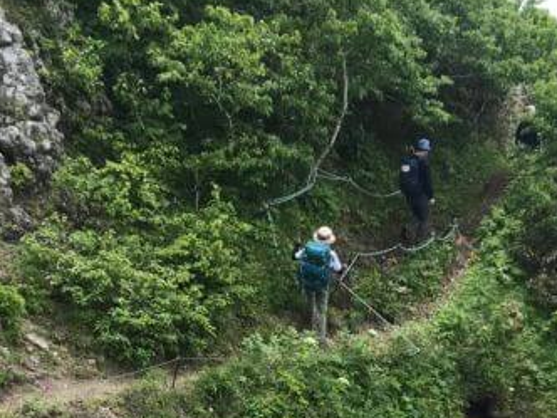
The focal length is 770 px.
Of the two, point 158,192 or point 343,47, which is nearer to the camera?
point 158,192

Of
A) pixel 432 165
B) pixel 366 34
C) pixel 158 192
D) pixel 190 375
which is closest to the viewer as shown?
pixel 190 375

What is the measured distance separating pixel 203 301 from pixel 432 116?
31.1ft

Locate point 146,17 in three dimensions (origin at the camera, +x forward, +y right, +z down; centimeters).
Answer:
(1544, -248, -365)

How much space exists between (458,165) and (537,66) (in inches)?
136

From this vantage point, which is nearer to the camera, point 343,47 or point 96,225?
point 96,225

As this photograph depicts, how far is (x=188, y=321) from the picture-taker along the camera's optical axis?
12.1 metres

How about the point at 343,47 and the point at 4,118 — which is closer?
the point at 4,118

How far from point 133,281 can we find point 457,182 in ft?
39.4

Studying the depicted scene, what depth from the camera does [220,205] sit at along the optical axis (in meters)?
14.6

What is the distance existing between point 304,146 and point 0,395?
8437 millimetres

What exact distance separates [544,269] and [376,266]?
399cm

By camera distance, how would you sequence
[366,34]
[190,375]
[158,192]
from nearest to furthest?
[190,375] < [158,192] < [366,34]

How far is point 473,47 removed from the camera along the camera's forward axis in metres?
21.2

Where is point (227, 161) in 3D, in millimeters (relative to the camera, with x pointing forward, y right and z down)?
(15074, -958, -890)

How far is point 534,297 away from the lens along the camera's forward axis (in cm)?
1694

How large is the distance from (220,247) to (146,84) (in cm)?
411

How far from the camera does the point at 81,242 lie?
1239 centimetres

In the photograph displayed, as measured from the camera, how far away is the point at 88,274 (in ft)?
38.4

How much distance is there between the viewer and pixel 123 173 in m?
14.1

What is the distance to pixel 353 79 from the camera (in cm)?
1765

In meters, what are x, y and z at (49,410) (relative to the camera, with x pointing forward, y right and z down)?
(9.48, -2.71, 2.41)

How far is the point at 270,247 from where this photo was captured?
1512 cm
